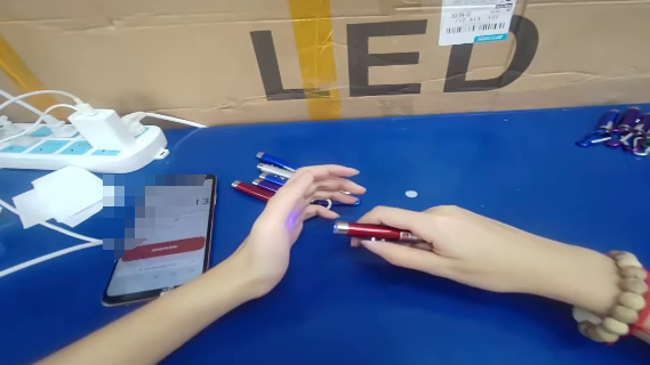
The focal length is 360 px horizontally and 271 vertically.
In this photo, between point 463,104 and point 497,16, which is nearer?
point 497,16

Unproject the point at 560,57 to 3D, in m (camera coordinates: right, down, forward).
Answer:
(0.279, -0.196, 0.409)

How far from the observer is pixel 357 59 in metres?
0.414

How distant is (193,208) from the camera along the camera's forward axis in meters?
0.346

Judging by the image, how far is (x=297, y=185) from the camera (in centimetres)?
23.9

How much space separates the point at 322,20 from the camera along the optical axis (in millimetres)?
371

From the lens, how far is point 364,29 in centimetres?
38.0

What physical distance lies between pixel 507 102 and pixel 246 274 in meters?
0.431

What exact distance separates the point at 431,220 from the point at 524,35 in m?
0.329

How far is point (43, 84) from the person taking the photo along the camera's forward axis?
1.412 feet

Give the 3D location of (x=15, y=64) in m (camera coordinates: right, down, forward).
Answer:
(-0.376, -0.188, 0.405)

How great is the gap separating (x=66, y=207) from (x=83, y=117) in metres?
0.124

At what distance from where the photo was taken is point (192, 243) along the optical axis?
1.022 ft

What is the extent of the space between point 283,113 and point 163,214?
0.239 metres

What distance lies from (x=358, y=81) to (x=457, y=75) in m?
0.124

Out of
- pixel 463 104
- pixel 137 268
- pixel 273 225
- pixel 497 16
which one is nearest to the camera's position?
pixel 273 225

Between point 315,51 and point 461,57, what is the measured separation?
0.175m

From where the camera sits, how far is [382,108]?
479 mm

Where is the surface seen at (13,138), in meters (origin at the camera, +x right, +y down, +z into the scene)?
(-0.382, -0.071, 0.427)

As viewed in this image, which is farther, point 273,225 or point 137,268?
point 137,268

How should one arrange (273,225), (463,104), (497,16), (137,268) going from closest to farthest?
1. (273,225)
2. (137,268)
3. (497,16)
4. (463,104)

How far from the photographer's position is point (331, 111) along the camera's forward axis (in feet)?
1.584

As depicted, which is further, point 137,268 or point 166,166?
point 166,166
